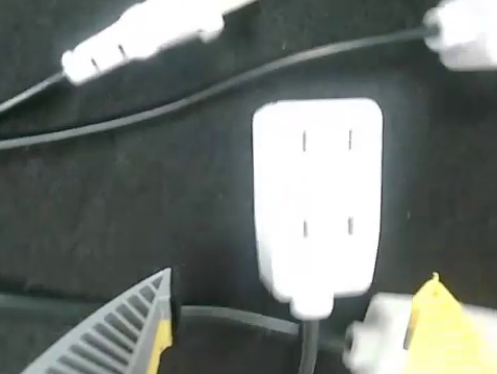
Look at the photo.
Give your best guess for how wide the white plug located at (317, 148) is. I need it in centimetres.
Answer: approximately 3.2 centimetres
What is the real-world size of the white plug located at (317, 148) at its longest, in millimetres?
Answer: approximately 57 millimetres
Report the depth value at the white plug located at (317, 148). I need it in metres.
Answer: approximately 0.115 metres
